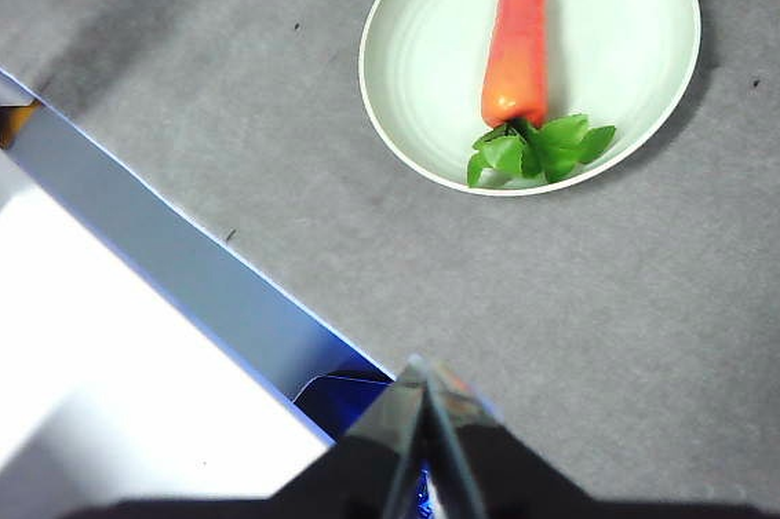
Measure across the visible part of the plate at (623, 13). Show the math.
Real span ≈ 20.0 cm
Edges: (358, 62), (695, 62)
Span in pixels = 695 - 358 = 337 px
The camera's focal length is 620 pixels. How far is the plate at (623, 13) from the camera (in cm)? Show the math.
Distance from the camera = focal length × real span / span in pixels = 620 × 20.0 / 337 = 36.8 cm
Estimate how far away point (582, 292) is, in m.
0.345
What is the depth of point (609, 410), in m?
0.324
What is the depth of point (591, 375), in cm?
33.2
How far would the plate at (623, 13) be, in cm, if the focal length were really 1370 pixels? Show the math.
Distance from the camera = focal length × real span / span in pixels = 1370 × 20.0 / 337 = 81.3 cm
